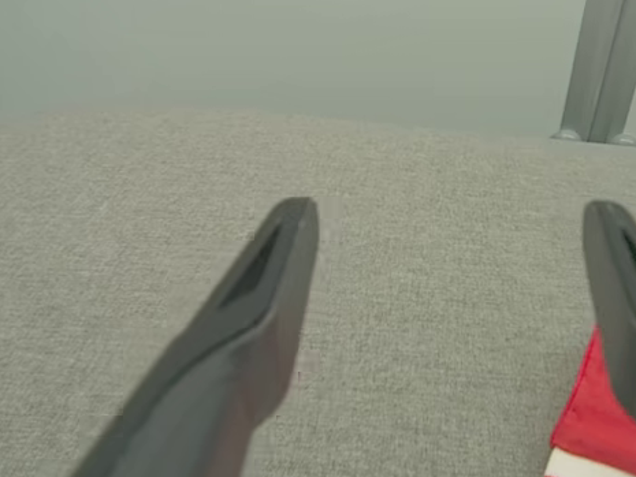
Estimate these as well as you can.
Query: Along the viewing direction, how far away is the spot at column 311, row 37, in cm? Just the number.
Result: 72.2
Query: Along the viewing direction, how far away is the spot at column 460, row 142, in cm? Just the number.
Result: 42.3
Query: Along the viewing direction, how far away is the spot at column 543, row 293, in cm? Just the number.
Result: 29.0
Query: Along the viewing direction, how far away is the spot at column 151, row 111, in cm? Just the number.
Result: 47.2
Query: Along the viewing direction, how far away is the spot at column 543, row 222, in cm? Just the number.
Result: 33.6
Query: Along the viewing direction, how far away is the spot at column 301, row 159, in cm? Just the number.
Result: 39.7
